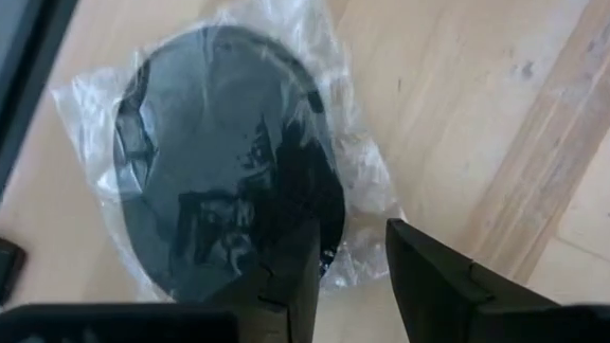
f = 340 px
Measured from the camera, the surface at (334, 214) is 11.3 cm away.
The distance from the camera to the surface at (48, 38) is 12.9 cm.
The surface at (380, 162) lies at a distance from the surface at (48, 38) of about 12.9 cm.
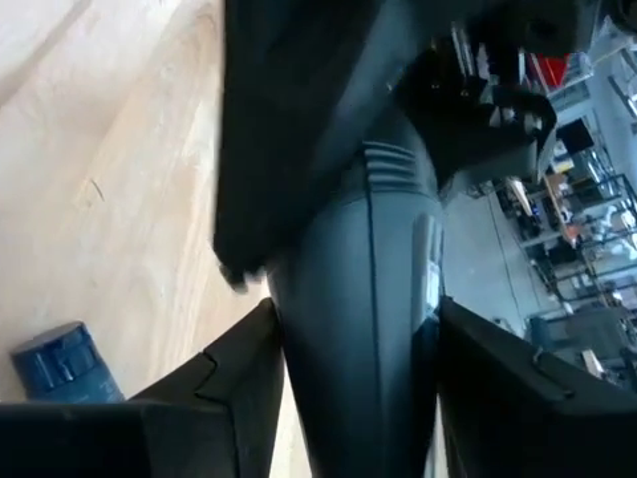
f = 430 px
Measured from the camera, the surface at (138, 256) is 24.0 cm away.
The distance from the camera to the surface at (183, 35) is 33.9 cm.
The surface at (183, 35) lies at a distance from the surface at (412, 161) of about 32.0 cm.
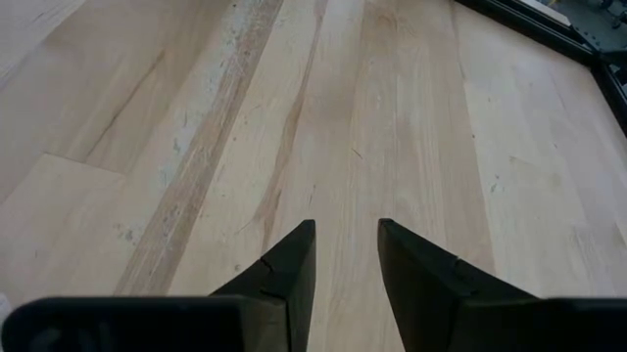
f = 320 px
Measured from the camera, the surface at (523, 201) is 31.3 cm away.
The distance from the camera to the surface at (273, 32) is 30.9 cm.
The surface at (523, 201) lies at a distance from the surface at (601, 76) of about 41.6 cm.
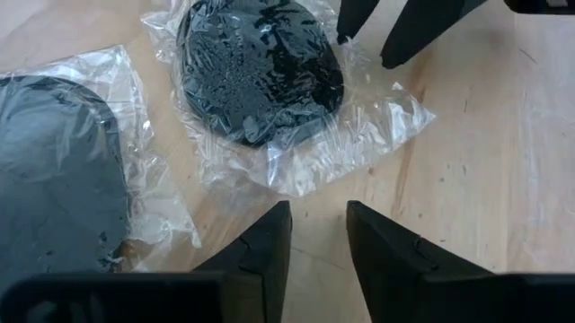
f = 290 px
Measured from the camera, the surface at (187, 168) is 11.7 cm away.
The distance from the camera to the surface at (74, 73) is 12.7 cm.
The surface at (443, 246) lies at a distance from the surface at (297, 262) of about 5.9 cm.
